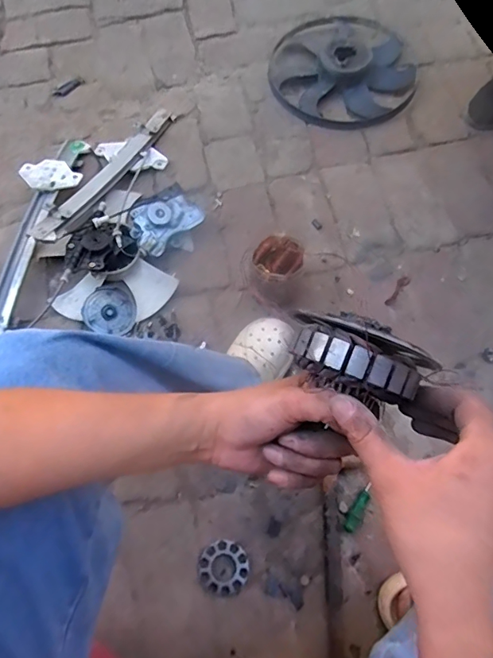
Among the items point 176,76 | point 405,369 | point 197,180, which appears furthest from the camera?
point 176,76

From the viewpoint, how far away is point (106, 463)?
1.038 ft

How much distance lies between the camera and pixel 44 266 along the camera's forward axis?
3.006 feet

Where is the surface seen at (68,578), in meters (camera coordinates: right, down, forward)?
(-0.157, 0.220, 0.406)

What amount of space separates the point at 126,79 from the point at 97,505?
106.5 centimetres

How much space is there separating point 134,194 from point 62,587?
0.76 m

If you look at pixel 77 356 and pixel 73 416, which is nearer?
pixel 73 416

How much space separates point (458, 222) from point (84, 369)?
0.82 metres

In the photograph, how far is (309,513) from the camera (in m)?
0.75

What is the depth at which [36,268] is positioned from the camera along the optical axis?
2.968 feet

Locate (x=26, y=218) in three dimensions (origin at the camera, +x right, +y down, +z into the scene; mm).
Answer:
(-444, -223, 930)

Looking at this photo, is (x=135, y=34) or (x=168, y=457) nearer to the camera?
(x=168, y=457)

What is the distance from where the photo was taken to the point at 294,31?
1.14 m

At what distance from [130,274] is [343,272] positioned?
0.42 m

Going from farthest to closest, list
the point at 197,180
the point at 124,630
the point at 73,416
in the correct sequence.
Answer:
1. the point at 197,180
2. the point at 124,630
3. the point at 73,416

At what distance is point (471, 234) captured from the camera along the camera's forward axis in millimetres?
927

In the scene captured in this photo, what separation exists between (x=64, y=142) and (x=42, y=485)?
95.2 cm

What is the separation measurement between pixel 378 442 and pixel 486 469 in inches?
2.23

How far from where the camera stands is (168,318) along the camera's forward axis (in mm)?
887

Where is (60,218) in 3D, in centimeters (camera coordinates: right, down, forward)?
(-35.5, -21.0, 87.7)

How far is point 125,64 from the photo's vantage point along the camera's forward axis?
45.18 inches

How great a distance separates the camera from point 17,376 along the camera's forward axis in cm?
35.4

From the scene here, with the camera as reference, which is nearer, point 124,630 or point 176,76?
point 124,630
